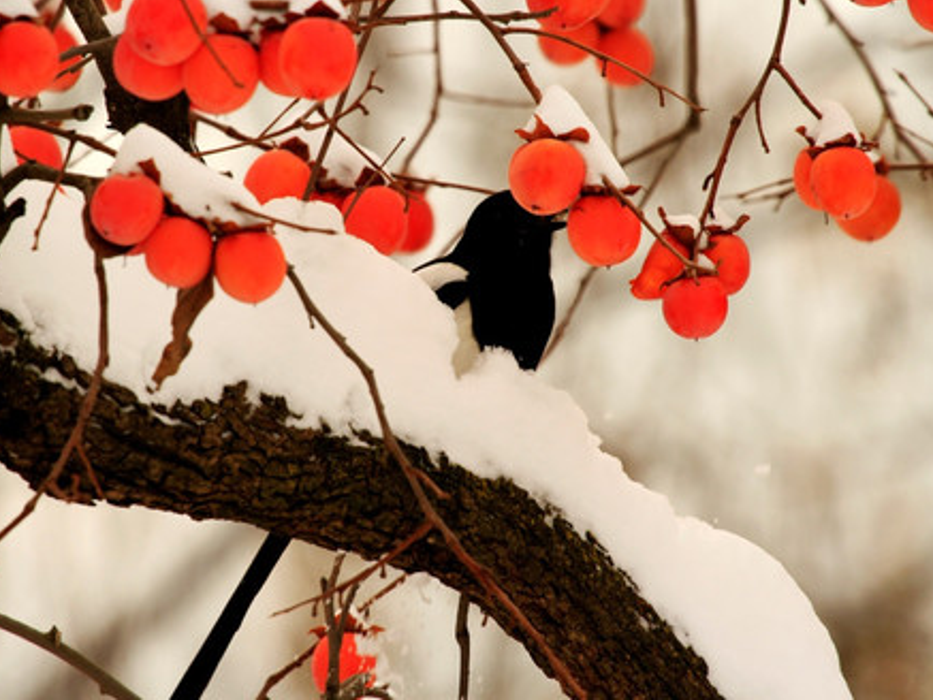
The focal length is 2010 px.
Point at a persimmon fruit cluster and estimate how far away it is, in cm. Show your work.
Location: (225, 56)
Endpoints: (118, 43), (355, 67)
Apparent size = √((355 - 118)² + (67 - 43)²) = 238 px
Actual size ≈ 18.5 cm
Depth = focal length × actual size / apparent size = 2010 × 18.5 / 238 = 156.2 cm
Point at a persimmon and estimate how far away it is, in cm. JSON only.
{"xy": [165, 22], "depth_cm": 152.5}
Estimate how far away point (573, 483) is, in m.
2.206
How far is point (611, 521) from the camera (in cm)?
221.5
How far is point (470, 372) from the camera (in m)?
2.221
